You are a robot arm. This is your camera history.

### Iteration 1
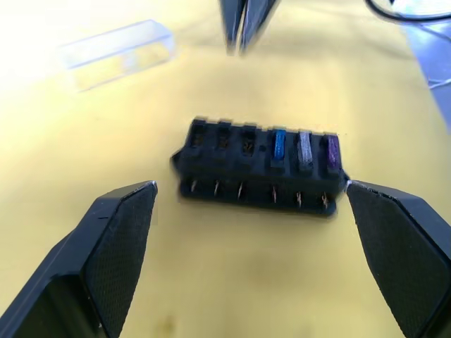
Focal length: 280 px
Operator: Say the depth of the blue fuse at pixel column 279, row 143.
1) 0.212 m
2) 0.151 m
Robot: 2) 0.151 m
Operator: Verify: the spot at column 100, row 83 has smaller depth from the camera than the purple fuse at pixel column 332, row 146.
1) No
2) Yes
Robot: 1) No
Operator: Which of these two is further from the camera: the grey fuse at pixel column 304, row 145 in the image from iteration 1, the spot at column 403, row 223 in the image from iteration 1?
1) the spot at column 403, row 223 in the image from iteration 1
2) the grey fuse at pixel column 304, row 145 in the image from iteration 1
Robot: 2) the grey fuse at pixel column 304, row 145 in the image from iteration 1

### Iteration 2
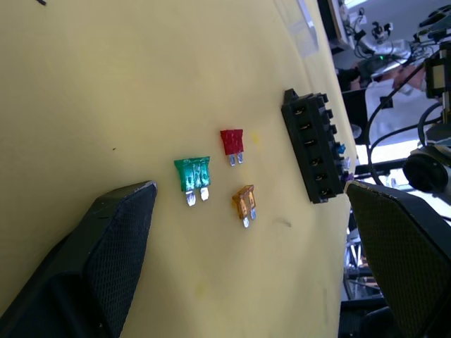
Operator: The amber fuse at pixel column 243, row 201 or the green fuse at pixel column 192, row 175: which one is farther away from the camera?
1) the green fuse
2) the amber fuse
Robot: 2) the amber fuse
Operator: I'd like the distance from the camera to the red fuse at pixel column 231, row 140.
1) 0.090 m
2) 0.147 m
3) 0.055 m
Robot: 2) 0.147 m
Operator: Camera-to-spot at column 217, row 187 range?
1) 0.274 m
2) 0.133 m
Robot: 2) 0.133 m
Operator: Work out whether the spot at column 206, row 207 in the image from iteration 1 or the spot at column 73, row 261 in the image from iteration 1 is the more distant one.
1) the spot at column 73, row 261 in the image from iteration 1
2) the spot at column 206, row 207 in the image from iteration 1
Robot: 2) the spot at column 206, row 207 in the image from iteration 1
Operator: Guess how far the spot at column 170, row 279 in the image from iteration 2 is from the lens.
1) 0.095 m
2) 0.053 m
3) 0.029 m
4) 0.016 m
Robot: 1) 0.095 m
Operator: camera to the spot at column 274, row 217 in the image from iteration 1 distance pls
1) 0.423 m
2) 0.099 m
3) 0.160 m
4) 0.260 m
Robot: 3) 0.160 m
